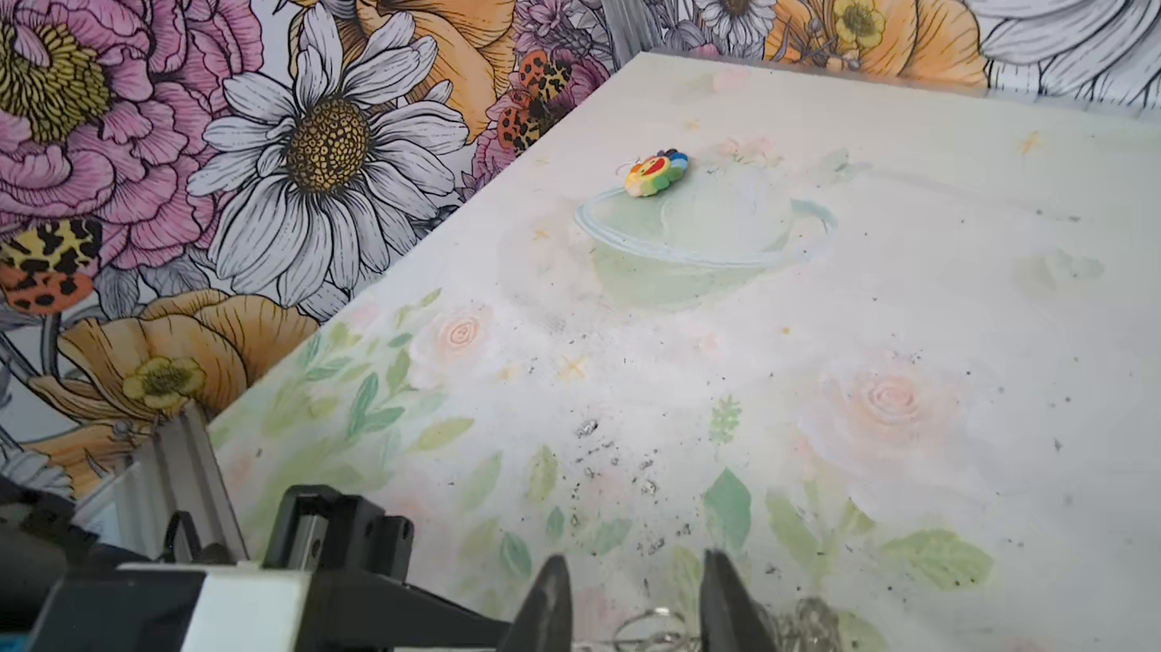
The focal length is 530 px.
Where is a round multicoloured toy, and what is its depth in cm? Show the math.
Location: (657, 171)
Edge pixels: (624, 189), (687, 157)
Apparent size = sqrt((687 - 624)^2 + (189 - 157)^2) = 71 px
Actual size ≈ 7.3 cm
Distance from the camera = focal length * actual size / apparent size = 530 * 7.3 / 71 = 54.5 cm
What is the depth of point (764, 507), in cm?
33.5
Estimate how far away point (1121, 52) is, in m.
0.453
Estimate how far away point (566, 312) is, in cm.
50.0
